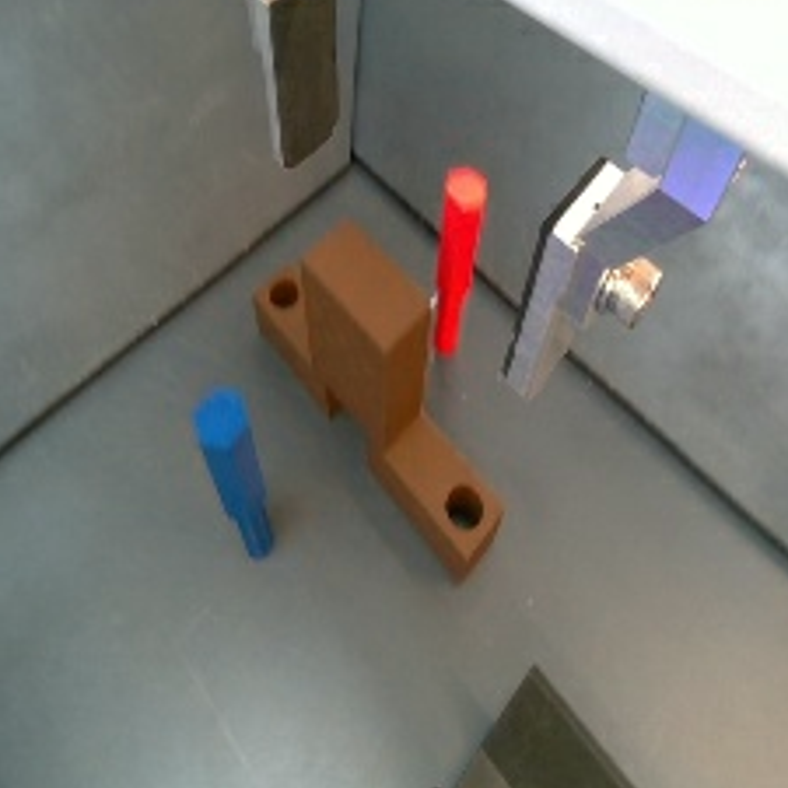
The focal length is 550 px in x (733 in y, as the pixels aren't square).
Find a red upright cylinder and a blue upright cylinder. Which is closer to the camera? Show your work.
Red upright cylinder: at (460, 257), depth ≈ 30.6 cm
Blue upright cylinder: at (236, 474), depth ≈ 23.3 cm
Comparison: 23.3 < 30.6
Closer to the camera: blue upright cylinder
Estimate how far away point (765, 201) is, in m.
0.271
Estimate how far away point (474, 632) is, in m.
0.283
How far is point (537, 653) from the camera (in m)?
0.278
